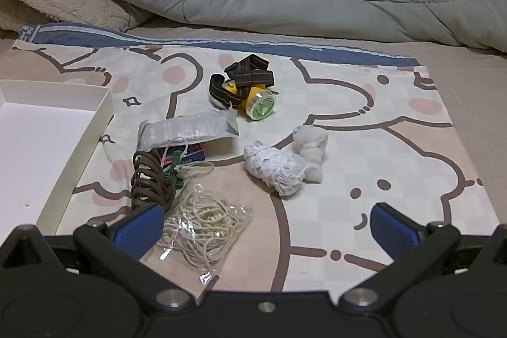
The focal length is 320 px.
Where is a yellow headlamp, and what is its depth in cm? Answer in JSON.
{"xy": [252, 96], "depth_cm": 48.4}
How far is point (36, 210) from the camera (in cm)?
32.9
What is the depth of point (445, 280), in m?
0.056
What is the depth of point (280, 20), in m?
0.722
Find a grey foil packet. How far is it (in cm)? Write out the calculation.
Position in the image: (185, 131)
Edges: (137, 138), (237, 121)
Apparent span = sqrt((237 - 137)^2 + (138 - 121)^2) = 101 px
Physical span: about 13.6 cm
Distance from the camera = focal length * physical span / apparent span = 320 * 13.6 / 101 = 43.1 cm
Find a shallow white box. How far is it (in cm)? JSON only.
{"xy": [99, 120], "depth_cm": 43.7}
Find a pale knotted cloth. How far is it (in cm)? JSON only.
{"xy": [312, 148], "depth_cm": 40.9}
